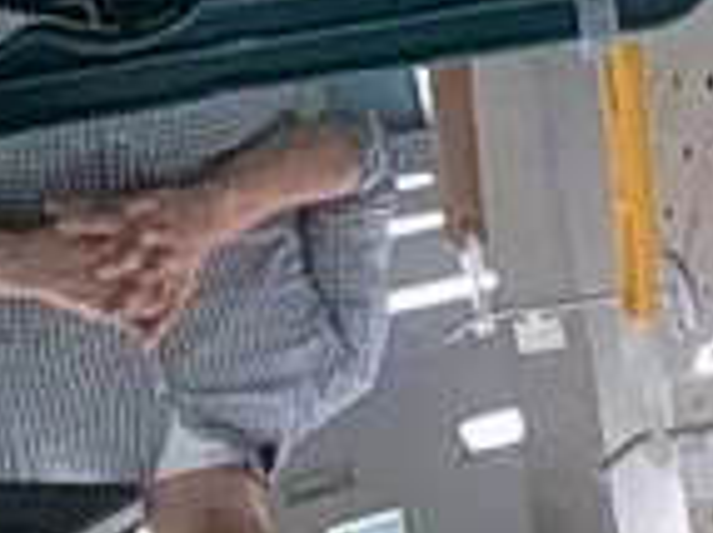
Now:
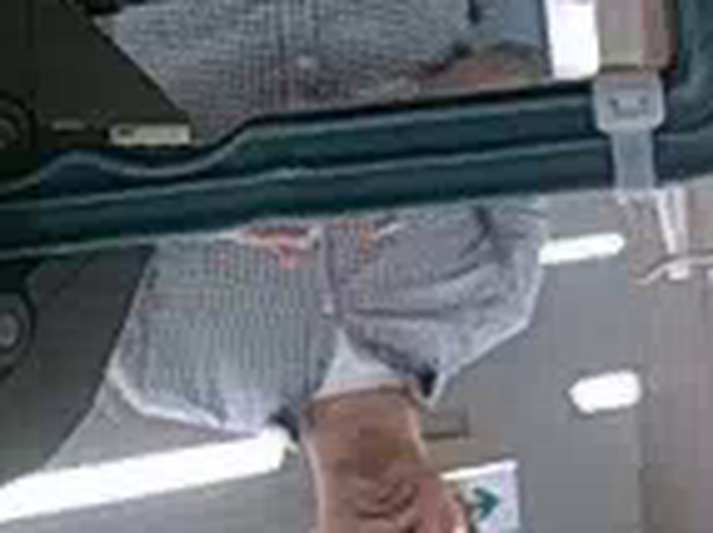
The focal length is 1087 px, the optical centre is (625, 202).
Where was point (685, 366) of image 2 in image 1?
[564, 399]
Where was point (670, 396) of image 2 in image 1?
[552, 430]
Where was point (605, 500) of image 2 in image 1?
out of view
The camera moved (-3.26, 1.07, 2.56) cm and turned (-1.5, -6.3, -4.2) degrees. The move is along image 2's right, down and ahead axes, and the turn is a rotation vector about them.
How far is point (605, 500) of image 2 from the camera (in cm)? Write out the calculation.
In image 1: out of view, so can't triangulate
Depth ~ 346.9 cm
